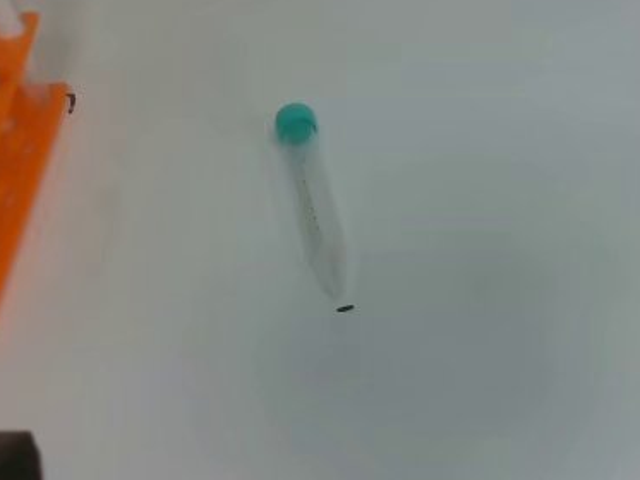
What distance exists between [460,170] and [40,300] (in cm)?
20.8

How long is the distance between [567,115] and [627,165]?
46 mm

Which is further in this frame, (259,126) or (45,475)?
(259,126)

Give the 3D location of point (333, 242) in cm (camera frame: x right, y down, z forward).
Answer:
(0.6, 0.1, 48.8)

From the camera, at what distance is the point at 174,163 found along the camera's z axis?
53.9 centimetres

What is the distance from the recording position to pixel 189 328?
1.531ft

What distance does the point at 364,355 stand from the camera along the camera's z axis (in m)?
0.443

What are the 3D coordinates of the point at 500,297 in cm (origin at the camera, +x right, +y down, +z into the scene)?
(8.0, 2.5, 45.2)

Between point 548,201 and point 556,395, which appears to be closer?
point 556,395

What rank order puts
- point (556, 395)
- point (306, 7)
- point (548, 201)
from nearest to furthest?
point (556, 395), point (548, 201), point (306, 7)

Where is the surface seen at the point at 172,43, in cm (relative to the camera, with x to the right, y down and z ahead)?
(-8.5, -11.4, 60.8)

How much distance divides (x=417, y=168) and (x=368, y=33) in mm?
115

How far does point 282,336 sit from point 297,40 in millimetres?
209

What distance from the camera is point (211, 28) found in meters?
0.613

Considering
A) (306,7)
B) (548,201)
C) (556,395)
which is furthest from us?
(306,7)

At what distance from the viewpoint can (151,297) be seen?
48.2cm

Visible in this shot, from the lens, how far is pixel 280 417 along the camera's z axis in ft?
1.405

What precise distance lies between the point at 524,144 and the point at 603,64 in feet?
0.242

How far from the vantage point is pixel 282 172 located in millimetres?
524

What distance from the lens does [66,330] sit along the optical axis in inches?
18.76

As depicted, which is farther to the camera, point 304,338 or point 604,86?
point 604,86

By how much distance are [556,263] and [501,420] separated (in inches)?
3.38

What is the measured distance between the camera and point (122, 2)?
64.1 cm
